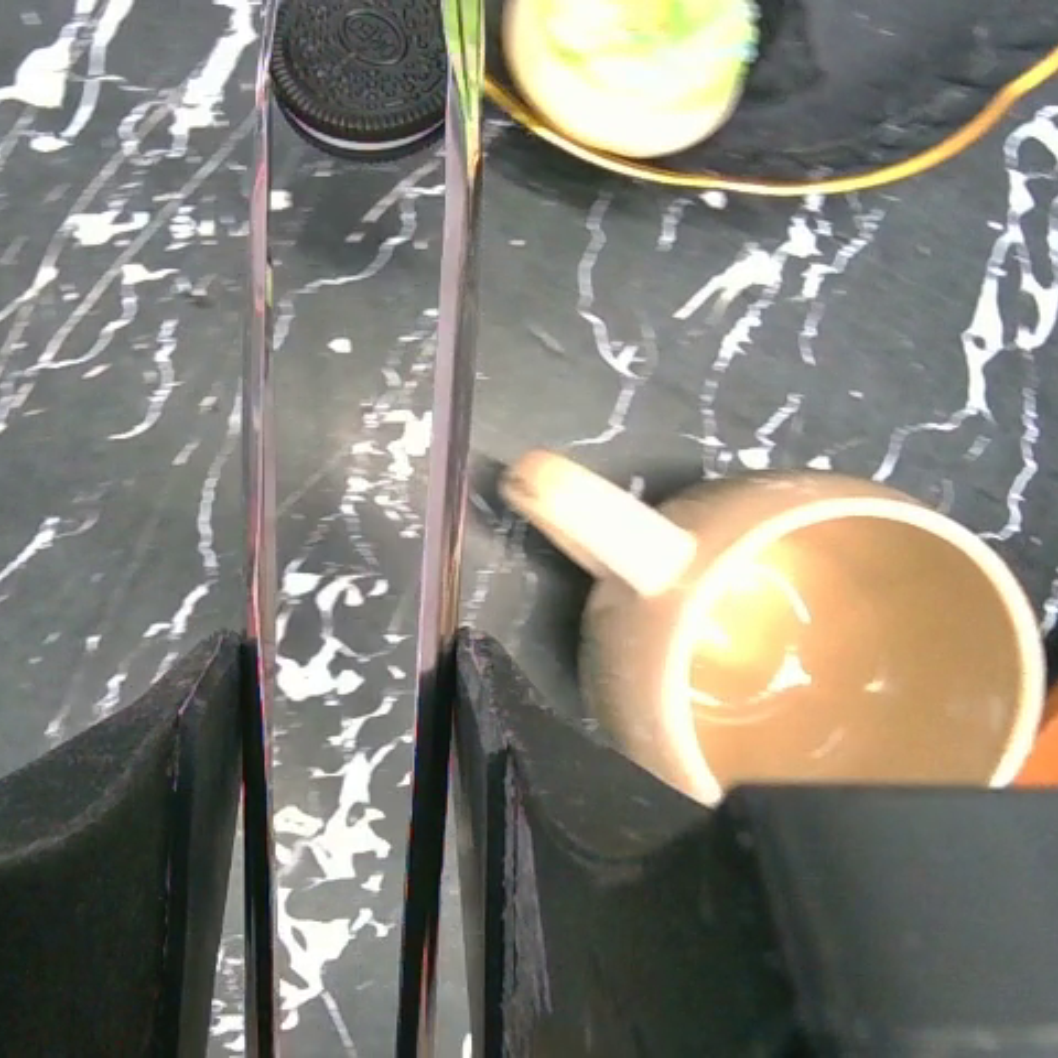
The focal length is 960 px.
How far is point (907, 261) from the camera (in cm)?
30.1
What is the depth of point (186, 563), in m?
0.294
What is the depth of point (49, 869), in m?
0.061
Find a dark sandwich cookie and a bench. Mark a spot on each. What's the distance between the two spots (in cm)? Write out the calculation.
Dark sandwich cookie: at (355, 78), depth ≈ 16.3 cm
Bench: at (14, 331), depth ≈ 29.0 cm
Difference in the image plane ≈ 11.1 cm
Depth difference = 29.0 - 16.3 = 12.7 cm
Total distance = √(difference in the image plane² + depth difference²) = √(11.1² + 12.7²) = 16.9 cm
